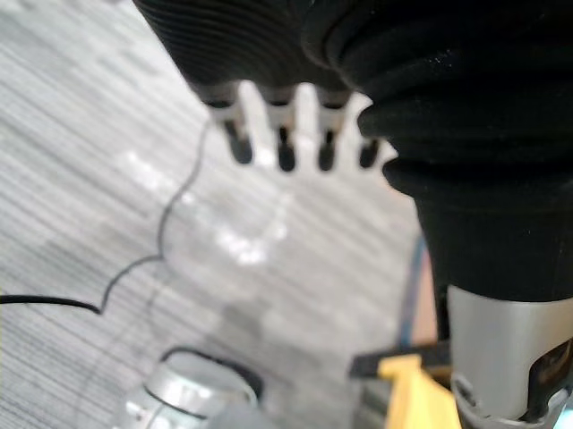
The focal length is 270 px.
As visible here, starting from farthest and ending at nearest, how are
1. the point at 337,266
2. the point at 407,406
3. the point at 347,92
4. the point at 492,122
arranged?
the point at 337,266 > the point at 407,406 > the point at 347,92 > the point at 492,122

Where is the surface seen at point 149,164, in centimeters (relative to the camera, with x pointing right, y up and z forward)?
(-31.9, 12.6, 59.4)

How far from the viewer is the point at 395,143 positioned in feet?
0.20

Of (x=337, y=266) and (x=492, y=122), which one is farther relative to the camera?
(x=337, y=266)

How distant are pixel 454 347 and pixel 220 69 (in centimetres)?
10.9

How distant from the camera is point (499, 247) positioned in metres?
0.05

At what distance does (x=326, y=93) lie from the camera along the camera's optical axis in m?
0.11

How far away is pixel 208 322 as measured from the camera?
1.644ft

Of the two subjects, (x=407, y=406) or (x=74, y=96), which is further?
(x=74, y=96)

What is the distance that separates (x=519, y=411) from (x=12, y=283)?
0.61 metres

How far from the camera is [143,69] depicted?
27.65 inches

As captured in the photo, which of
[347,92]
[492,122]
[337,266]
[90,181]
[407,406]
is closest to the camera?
[492,122]

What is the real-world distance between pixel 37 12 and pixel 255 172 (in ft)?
2.10

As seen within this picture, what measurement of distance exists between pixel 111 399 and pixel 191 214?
34.1 cm

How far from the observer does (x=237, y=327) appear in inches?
20.34

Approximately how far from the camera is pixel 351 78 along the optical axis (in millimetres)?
66

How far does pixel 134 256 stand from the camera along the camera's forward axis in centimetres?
50.2

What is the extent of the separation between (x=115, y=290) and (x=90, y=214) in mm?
154

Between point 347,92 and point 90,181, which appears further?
point 90,181

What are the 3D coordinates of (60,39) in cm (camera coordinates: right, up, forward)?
(-55.7, 43.3, 63.0)

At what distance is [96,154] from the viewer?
0.56m

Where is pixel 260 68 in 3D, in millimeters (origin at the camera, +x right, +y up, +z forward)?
(-12, 52, 92)

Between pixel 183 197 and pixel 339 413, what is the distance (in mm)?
543
